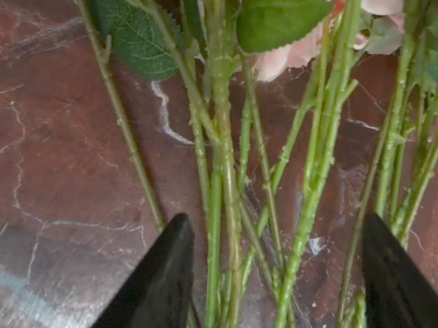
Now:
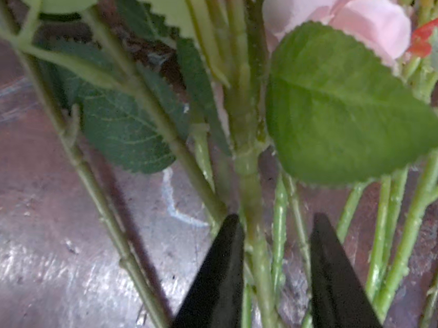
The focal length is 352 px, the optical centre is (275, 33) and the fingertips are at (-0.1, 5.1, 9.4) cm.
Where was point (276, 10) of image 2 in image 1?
out of view
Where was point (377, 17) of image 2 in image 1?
out of view
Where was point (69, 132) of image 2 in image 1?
[104, 52]
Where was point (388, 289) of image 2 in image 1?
[321, 176]
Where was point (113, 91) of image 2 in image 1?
[138, 12]
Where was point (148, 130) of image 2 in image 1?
[158, 50]
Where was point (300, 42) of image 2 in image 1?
out of view
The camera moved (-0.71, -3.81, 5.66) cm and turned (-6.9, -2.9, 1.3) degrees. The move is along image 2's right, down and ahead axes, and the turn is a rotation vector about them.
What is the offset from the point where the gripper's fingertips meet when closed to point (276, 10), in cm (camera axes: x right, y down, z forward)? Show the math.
Same point in image 1: out of view, so can't triangulate
Depth by eye ~ 9.2 cm
Right of the camera = (x - centre x) * depth / focal length = (276 - 275) * 9.2 / 352 = 0.0 cm
Down from the camera = (y - centre y) * depth / focal length = (10 - 33) * 9.2 / 352 = -0.6 cm
From the fingertips = (right, down, depth) - fingertips = (0.0, -0.6, 9.2) - (-0.1, 5.1, 9.4) = (0.1, -5.7, -0.2) cm
Would closing now pinch that exact spot? no
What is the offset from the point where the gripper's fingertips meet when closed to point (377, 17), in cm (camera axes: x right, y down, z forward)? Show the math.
Same point in image 1: out of view, so can't triangulate
Depth by eye ~ 10.0 cm
Right of the camera = (x - centre x) * depth / focal length = (377 - 275) * 10.0 / 352 = 2.9 cm
Down from the camera = (y - centre y) * depth / focal length = (17 - 33) * 10.0 / 352 = -0.5 cm
From the fingertips = (right, down, depth) - fingertips = (2.9, -0.5, 10.0) - (-0.1, 5.1, 9.4) = (3.0, -5.6, 0.6) cm
Would closing now pinch that exact spot? no
